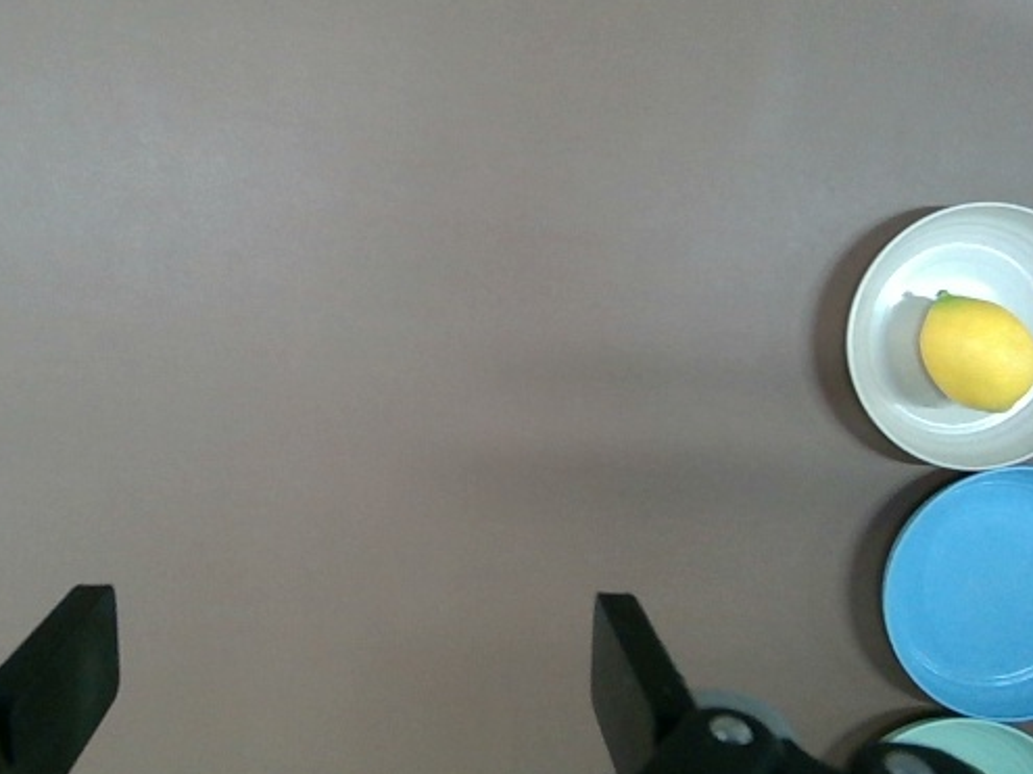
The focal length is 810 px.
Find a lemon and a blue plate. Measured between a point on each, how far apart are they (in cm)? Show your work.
Lemon: pixel (981, 357), depth ≈ 55.2 cm
Blue plate: pixel (977, 566), depth ≈ 62.0 cm
Offset across the image ≈ 17.1 cm
Depth offset = 62.0 - 55.2 = 6.8 cm
Straight-line distance = √(offset across the image² + depth offset²) = √(17.1² + 6.8²) = 18.4 cm
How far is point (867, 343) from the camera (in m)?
0.601
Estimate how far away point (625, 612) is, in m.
0.140
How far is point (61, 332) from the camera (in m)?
0.601
